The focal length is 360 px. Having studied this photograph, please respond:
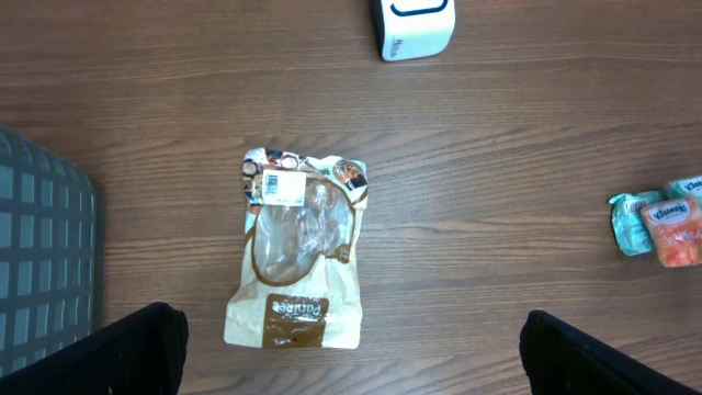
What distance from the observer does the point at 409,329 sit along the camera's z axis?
43.1 centimetres

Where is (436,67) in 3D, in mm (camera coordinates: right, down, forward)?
(111, -178, 481)

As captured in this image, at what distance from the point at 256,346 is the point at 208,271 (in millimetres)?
103

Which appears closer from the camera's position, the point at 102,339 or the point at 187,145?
the point at 102,339

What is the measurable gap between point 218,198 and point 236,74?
16.2 centimetres

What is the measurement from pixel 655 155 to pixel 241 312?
582 millimetres

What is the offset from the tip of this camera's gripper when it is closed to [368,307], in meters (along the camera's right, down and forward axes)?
(0.018, 0.098, 0.336)

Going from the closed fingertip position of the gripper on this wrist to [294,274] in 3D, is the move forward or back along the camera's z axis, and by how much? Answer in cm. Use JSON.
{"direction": "forward", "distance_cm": 31.0}

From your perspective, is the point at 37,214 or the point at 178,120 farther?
the point at 178,120

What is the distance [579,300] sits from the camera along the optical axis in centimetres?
45.2

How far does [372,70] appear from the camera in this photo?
473 millimetres

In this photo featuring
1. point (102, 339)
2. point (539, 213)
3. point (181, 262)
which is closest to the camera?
point (102, 339)

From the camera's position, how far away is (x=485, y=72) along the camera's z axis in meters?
0.486

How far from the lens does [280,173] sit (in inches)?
16.25

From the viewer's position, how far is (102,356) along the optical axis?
0.068 meters

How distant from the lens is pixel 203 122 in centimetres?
44.6

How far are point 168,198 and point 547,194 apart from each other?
48.3 cm

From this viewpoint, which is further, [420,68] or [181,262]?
[420,68]

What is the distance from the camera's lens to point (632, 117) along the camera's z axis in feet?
1.622

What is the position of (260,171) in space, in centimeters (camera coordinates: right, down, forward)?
(-10.8, -3.1, 41.3)

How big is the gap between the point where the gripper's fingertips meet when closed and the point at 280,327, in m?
0.331

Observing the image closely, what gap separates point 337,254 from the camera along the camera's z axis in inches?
16.65

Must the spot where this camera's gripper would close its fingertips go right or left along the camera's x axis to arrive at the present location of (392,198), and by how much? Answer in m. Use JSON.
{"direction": "right", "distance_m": 0.049}

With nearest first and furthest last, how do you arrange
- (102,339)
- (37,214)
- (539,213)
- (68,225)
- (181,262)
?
(102,339) < (37,214) < (68,225) < (181,262) < (539,213)

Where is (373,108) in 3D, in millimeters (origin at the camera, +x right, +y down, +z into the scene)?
(26, -118, 466)

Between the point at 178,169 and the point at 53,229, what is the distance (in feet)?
0.476

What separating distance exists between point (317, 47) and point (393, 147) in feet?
0.549
